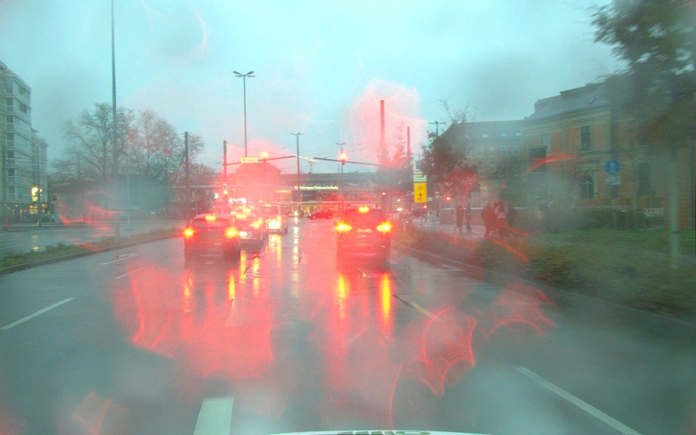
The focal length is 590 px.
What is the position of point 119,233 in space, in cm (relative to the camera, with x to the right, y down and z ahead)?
(-1135, 90, 2842)

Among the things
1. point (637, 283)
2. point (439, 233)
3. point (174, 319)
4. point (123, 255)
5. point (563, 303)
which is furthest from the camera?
point (439, 233)

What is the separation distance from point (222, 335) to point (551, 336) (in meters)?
4.18

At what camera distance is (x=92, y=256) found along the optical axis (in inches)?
800

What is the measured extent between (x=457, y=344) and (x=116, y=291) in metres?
17.7

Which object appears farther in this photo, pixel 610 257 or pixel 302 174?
pixel 302 174

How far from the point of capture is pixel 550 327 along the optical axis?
795 centimetres

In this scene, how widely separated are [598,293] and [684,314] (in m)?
2.13

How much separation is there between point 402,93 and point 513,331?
20.0m

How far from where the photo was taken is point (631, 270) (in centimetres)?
1040

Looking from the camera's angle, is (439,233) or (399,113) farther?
(399,113)

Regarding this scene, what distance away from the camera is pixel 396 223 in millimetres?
27029

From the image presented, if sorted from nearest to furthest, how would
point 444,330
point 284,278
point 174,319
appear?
point 174,319 < point 444,330 < point 284,278

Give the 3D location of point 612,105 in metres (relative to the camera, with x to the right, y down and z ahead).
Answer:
(4.34, -1.74, 9.83)

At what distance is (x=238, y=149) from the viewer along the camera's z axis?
50.5m

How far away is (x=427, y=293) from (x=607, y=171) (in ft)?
30.6

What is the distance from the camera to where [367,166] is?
26.9 m

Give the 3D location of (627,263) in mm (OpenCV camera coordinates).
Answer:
(4844, 832, 10352)

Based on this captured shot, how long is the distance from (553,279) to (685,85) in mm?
4534

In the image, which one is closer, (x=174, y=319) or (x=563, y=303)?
(x=174, y=319)

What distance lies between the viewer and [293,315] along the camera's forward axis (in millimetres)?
8735

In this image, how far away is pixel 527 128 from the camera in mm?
69761

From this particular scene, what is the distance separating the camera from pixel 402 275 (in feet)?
88.2
